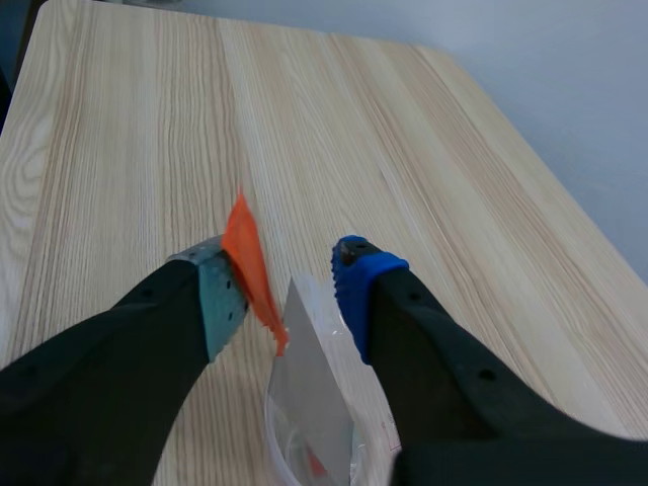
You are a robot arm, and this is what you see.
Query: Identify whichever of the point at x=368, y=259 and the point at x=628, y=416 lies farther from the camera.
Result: The point at x=628, y=416
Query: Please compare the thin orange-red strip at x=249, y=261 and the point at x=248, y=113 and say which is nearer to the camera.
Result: The thin orange-red strip at x=249, y=261
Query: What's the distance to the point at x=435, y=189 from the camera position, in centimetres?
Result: About 42.8 centimetres
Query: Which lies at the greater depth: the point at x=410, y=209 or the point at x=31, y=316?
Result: The point at x=410, y=209
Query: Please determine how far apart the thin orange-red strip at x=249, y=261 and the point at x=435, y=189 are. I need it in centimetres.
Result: About 35.2 centimetres
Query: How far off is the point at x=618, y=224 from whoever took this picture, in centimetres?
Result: About 77.7 centimetres
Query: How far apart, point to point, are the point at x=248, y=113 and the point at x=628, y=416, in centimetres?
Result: About 44.3 centimetres
